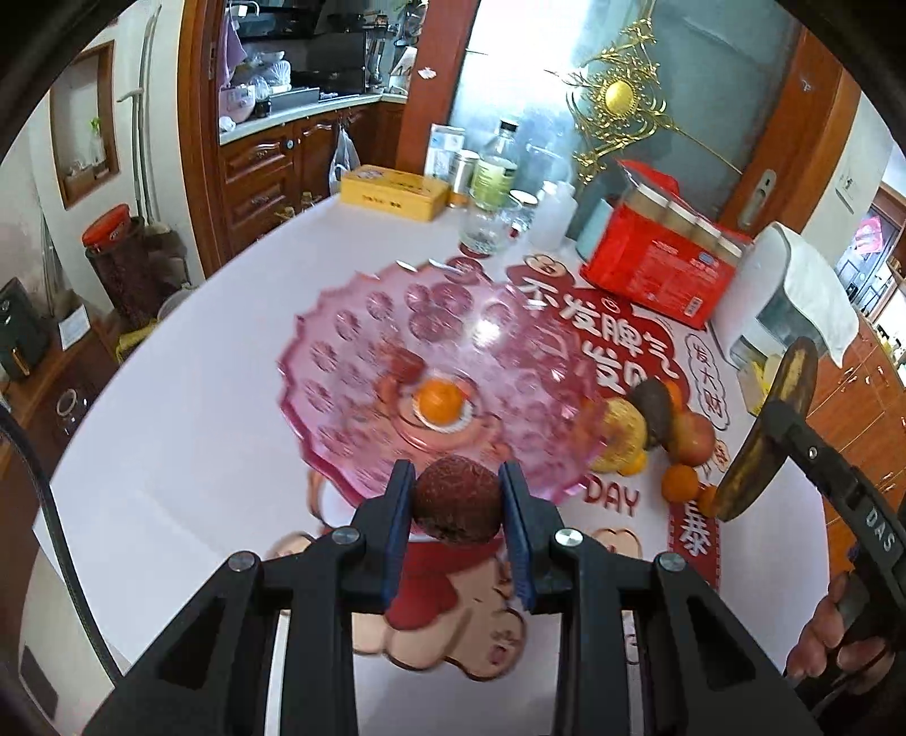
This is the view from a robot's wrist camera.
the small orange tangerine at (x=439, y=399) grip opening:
4 centimetres
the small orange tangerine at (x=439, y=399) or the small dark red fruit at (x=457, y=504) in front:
the small dark red fruit
